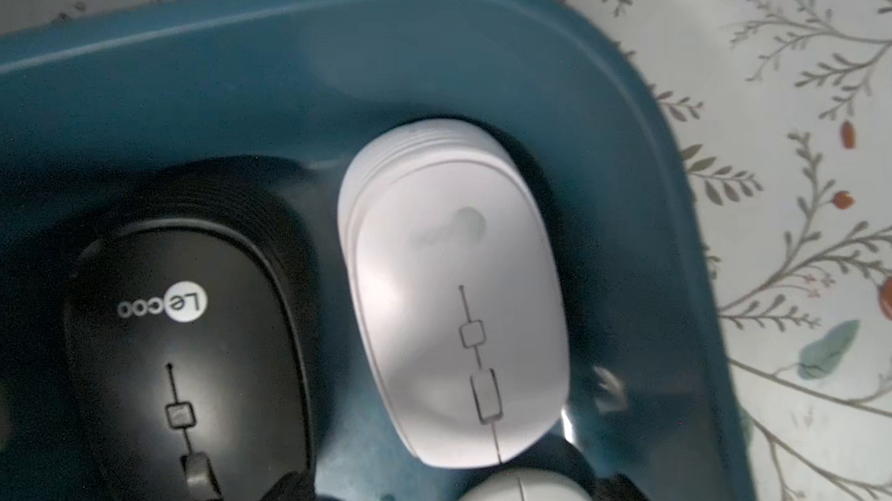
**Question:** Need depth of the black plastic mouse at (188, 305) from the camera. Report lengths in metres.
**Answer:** 0.106 m

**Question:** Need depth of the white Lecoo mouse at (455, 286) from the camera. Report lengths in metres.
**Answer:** 0.108 m

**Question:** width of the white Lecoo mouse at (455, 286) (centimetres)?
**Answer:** 5.3 cm

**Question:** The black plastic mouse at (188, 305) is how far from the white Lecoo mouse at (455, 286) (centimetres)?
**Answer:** 6.7 cm

